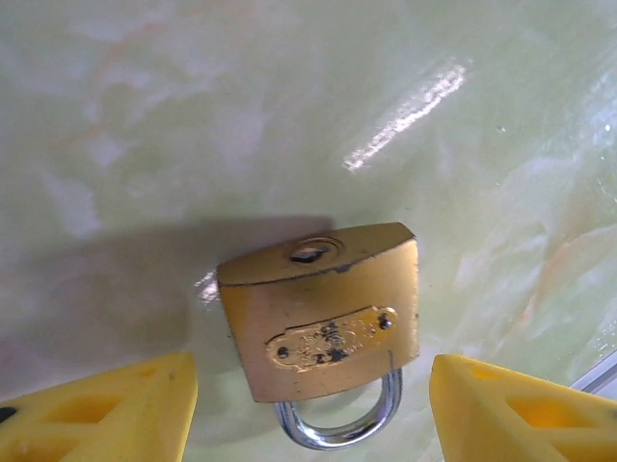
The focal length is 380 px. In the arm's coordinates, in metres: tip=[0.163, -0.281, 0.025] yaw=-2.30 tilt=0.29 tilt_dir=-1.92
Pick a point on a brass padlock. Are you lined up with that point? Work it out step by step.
Brass padlock: at (323, 312)
Where the gripper would land: (312, 348)
Gap right in the image: about 0.001 m
Gap up in the image: about 0.016 m
Image right, in the arm's axes = (cos(yaw), sin(yaw)) = (cos(-2.30), sin(-2.30)) = (-0.666, -0.746)
Image up, in the arm's axes = (-sin(yaw), cos(yaw)) = (0.746, -0.666)
Move = gap right * image right + gap up * image up = 0.001 * (-0.666, -0.746) + 0.016 * (0.746, -0.666) = (0.011, -0.011) m
New position = tip + move = (0.163, -0.281) + (0.011, -0.011) = (0.174, -0.292) m
Distance to move = sqrt(0.011^2 + (-0.011)^2) = 0.016 m
Lined up (within 0.02 m)? 0.016 < 0.02, so yes
